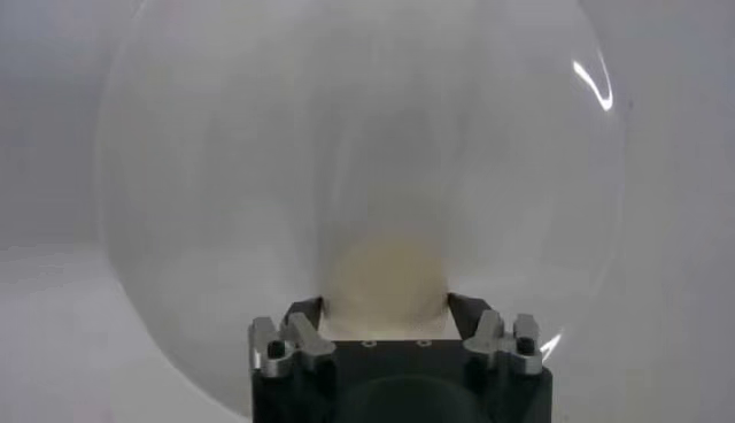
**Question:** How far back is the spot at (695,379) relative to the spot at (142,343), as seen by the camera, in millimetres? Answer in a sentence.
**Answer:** I'd say 111 mm.

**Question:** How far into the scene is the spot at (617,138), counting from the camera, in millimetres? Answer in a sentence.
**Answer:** It's 276 mm away.

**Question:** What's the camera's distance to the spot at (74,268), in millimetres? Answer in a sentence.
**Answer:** The camera is 208 mm from the spot at (74,268).

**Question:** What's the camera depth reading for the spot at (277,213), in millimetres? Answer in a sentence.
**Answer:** The camera is 225 mm from the spot at (277,213).

